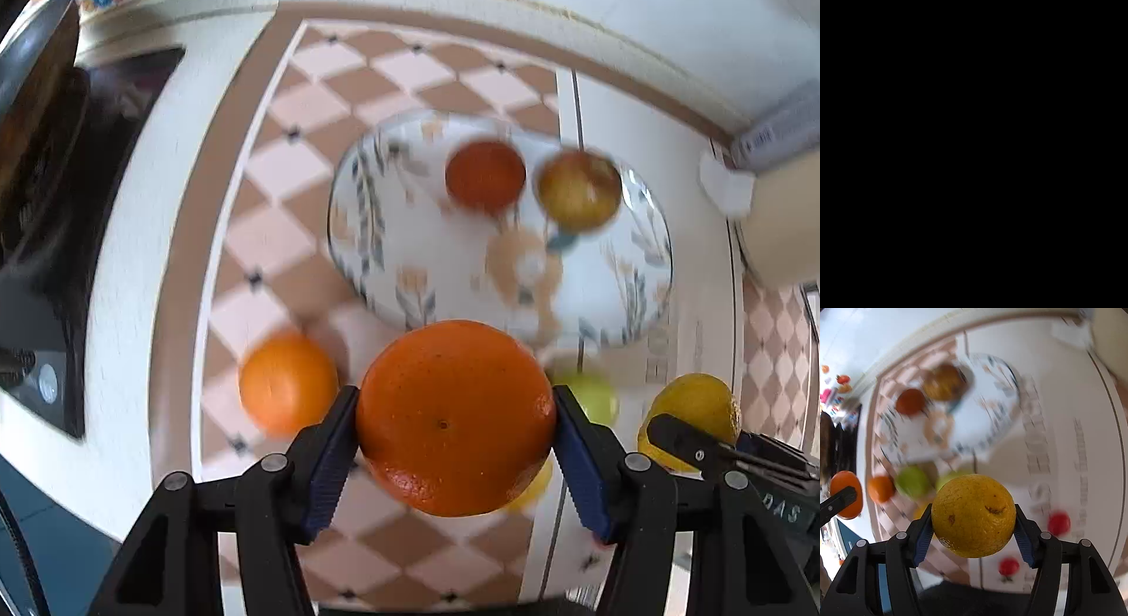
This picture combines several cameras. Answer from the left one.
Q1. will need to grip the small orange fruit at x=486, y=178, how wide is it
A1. Approx. 0.052 meters

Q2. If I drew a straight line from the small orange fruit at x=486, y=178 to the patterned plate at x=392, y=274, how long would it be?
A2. Approx. 0.088 meters

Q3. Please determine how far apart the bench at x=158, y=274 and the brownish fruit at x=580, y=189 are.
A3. Approx. 0.318 meters

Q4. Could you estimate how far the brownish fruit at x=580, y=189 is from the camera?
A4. Approx. 0.222 meters

